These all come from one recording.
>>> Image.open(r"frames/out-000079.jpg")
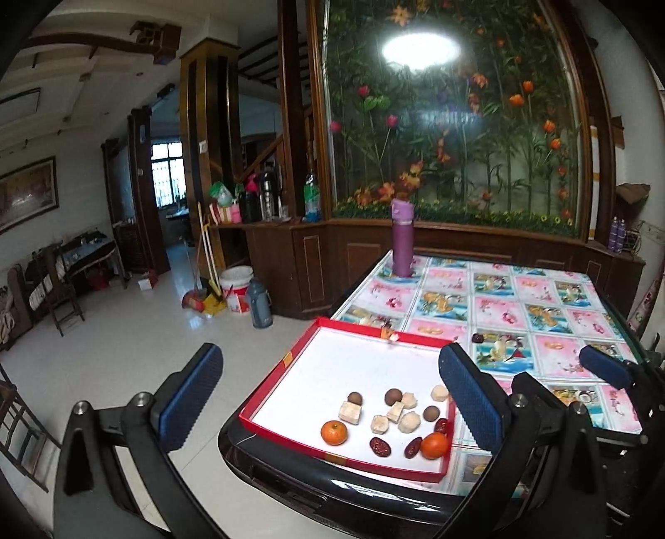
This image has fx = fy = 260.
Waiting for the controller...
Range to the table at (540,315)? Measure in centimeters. approximately 46 centimeters
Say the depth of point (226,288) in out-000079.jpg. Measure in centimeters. approximately 196 centimeters
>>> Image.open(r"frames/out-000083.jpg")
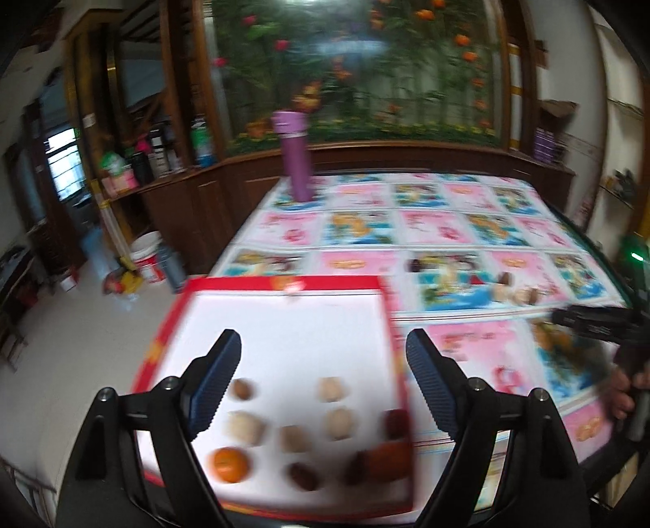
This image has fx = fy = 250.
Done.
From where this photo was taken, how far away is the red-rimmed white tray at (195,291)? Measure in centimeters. approximately 32 centimeters
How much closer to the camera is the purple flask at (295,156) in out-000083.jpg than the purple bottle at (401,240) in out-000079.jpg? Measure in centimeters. 18 centimeters
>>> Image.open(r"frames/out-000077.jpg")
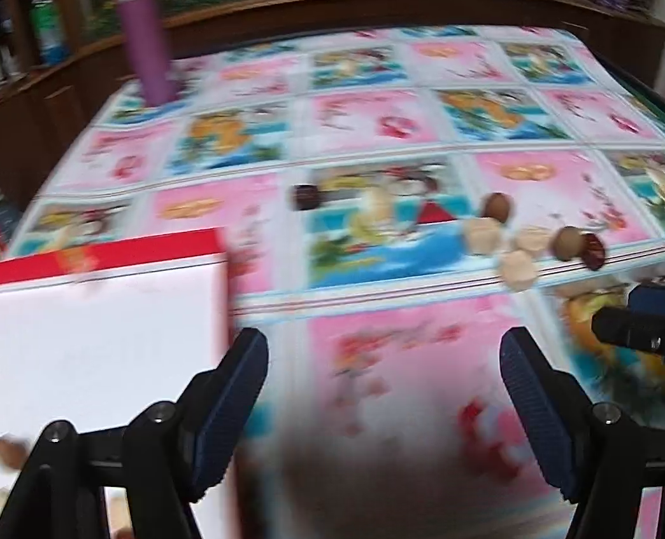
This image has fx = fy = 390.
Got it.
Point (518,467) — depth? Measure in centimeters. approximately 15 centimeters
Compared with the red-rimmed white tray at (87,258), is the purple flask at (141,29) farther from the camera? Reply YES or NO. YES
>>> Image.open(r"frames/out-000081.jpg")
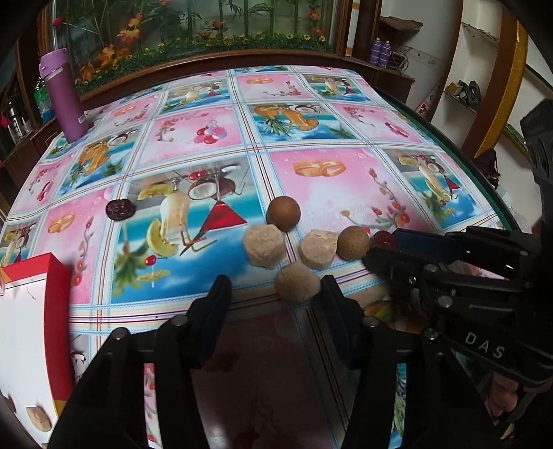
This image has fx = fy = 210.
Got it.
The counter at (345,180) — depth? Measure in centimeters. approximately 19 centimeters
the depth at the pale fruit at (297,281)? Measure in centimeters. approximately 12 centimeters
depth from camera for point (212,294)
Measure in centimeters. approximately 10 centimeters
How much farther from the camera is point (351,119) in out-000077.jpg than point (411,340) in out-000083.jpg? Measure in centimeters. 27 centimeters
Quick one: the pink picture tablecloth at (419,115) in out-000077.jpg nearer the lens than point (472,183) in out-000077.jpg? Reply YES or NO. NO
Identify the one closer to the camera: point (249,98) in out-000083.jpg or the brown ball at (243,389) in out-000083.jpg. the brown ball at (243,389) in out-000083.jpg
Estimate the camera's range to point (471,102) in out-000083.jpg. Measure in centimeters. approximately 106 centimeters
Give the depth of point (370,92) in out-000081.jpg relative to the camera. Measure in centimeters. approximately 38 centimeters
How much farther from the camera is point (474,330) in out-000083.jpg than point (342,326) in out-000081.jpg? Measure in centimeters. 17 centimeters
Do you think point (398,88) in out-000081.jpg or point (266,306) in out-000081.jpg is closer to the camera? point (266,306) in out-000081.jpg
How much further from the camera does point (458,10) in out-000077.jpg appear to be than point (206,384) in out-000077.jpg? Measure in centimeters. approximately 98 centimeters
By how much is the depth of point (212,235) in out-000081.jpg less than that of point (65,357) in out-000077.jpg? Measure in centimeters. 7 centimeters
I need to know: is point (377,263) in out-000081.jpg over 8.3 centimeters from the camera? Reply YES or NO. YES
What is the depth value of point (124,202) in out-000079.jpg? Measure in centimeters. approximately 313 centimeters
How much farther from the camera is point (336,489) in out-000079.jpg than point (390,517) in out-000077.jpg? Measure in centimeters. 6 centimeters
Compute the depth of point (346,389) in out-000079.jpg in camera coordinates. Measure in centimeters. approximately 35 centimeters
